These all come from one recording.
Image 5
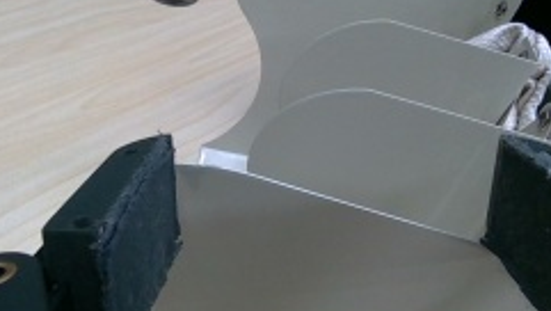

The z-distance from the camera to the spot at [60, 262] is seven centimetres.
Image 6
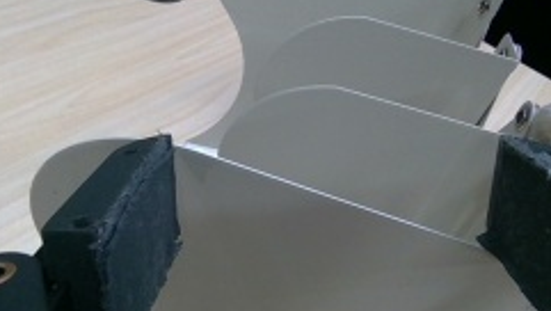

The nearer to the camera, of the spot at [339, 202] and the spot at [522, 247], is the spot at [522, 247].
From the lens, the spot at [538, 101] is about forty-eight centimetres away.
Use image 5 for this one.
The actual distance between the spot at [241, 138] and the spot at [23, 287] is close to twenty-seven centimetres.
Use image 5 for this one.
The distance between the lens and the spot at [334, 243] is twelve centimetres.
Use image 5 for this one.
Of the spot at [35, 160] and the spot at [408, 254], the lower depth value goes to the spot at [408, 254].
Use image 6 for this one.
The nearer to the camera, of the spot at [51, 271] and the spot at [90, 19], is the spot at [51, 271].
